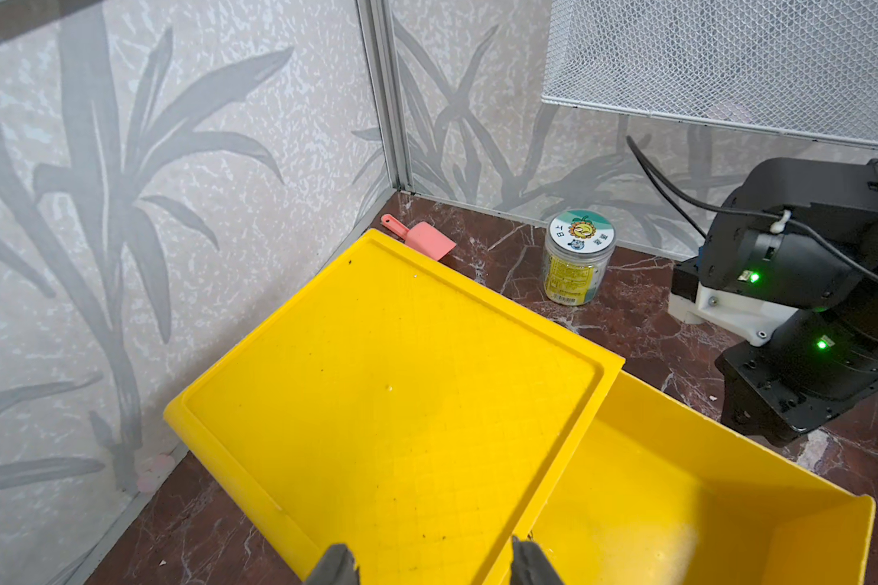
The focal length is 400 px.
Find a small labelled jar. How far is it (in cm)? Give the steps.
Position in the image: (581, 235)
Opposite edges: (543, 254), (608, 261)
Span in the image = sqrt((608 - 543)**2 + (261 - 254)**2) = 65 px
Real span ~ 7.7 cm
Distance from the camera = focal length * real span / span in the image = 400 * 7.7 / 65 = 47.4 cm
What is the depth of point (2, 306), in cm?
31.6
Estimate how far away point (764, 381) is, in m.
0.274
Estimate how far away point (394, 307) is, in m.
0.267
